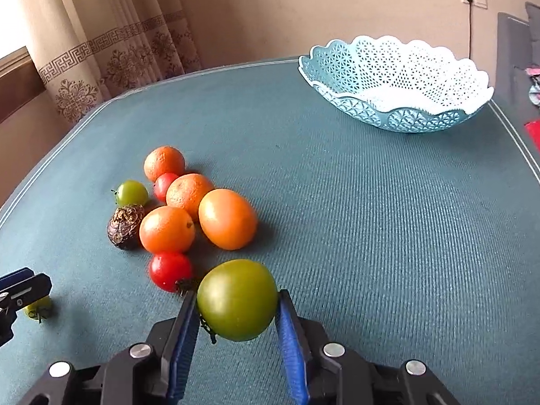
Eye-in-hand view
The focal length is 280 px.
Question: Does the right half of the photo contain more or less of the dark wrinkled fruit near [123, 226] than the left half?
Answer: Less.

Question: If the wrist rolled 180 degrees so the camera is upside down, would the big green tomato near [238, 293] show up to the left or right of the dark wrinkled fruit near [123, 226]?
Answer: Left.

Question: If the big green tomato near [238, 293] is ranked as more distant from the camera than the dark wrinkled fruit near [123, 226], is that ranking correct or wrong?
Answer: Wrong.

Question: Considering only the big green tomato near [238, 293] and the dark wrinkled fruit near [123, 226], is the dark wrinkled fruit near [123, 226] in the background or the foreground?
Answer: The background.

Question: Suppose a fan blew on the light blue lattice basket near [412, 87] from the side that faces away from the centre of the picture. Which way would it get pushed, left or right?
Answer: Left.

